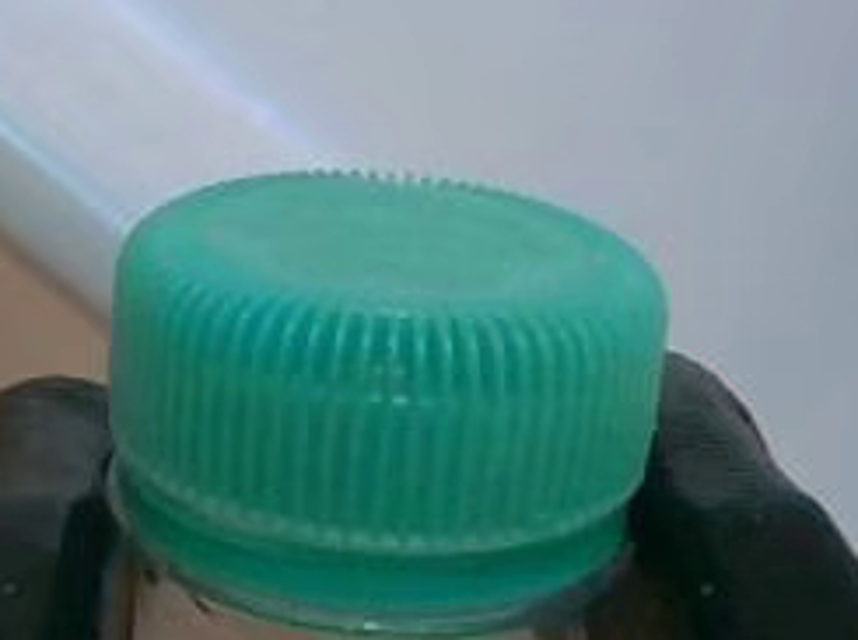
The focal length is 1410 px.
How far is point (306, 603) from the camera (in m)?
0.07
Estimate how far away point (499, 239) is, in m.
0.08
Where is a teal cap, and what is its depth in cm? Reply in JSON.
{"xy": [390, 396], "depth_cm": 6.6}
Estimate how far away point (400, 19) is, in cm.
14.7
